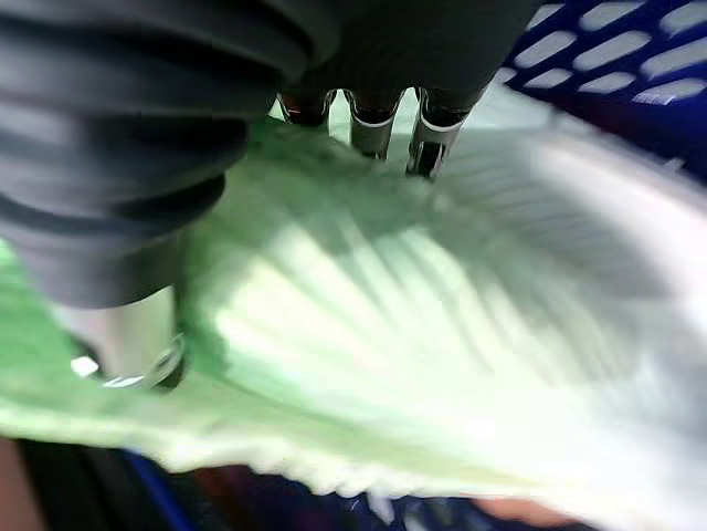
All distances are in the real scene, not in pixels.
Estimate the distance that separates the spot at [587, 160] and the spot at [671, 454]. Round it. -> about 12 cm
Determine whether the spot at [671, 454] is positioned at a distance of less than 4 cm from the camera. -> no
Which is further off, the spot at [647, 53] or the spot at [320, 365]? -> the spot at [647, 53]
Length of the straight line joining the spot at [221, 229] and the spot at [295, 239]? Round it. -> about 2 cm
Quick one: depth of the spot at [221, 229]? Round it. -> about 9 cm
Tell me how far into the scene the spot at [587, 160] sits, measured from the camera. Round it. -> about 16 cm
Estimate how far the spot at [393, 80] lies from the spot at [647, 53] in the physical scene. Round it. -> about 15 cm
